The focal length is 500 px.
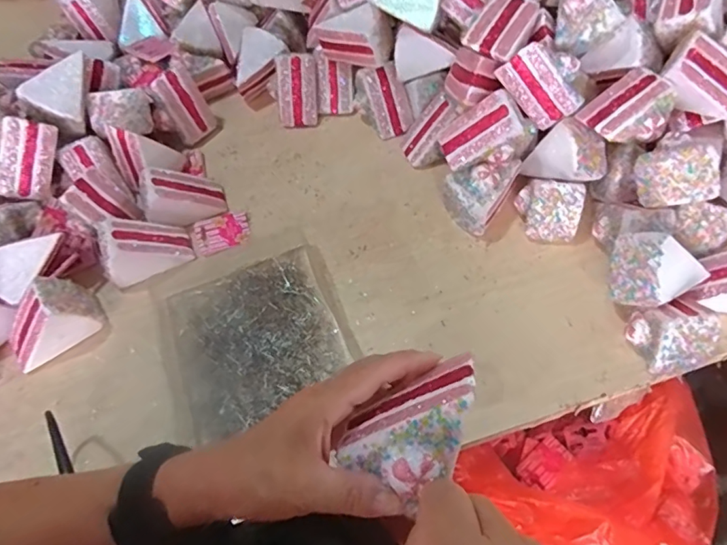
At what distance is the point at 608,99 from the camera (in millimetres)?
521

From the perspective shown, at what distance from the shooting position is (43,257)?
1.889 feet

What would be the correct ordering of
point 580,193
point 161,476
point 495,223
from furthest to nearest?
point 495,223 > point 580,193 > point 161,476

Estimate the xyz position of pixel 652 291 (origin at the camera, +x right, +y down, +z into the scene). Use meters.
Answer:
(0.269, 0.017, 0.456)

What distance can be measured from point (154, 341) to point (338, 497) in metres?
0.372

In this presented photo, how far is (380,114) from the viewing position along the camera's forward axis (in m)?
0.677

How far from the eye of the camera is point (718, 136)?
1.751 ft

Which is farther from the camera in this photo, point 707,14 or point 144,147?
point 144,147

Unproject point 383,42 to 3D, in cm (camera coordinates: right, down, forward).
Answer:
(2.6, -29.0, 63.4)

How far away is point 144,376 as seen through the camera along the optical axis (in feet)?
1.808

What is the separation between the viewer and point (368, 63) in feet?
2.148

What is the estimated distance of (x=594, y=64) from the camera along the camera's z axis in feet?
1.877

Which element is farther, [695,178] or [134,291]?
[134,291]

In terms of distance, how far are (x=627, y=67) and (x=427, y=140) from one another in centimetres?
23.7

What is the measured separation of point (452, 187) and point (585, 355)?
0.750 feet

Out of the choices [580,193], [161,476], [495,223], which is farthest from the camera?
[495,223]

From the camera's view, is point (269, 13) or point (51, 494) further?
point (269, 13)

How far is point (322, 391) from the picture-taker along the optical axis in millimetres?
293

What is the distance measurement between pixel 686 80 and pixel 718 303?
0.751 ft

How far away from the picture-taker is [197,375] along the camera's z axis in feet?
1.761

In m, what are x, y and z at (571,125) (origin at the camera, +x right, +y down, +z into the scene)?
(0.225, -0.159, 0.533)

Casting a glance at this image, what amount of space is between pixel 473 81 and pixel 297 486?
0.436 m

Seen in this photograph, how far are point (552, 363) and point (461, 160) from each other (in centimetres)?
24.2
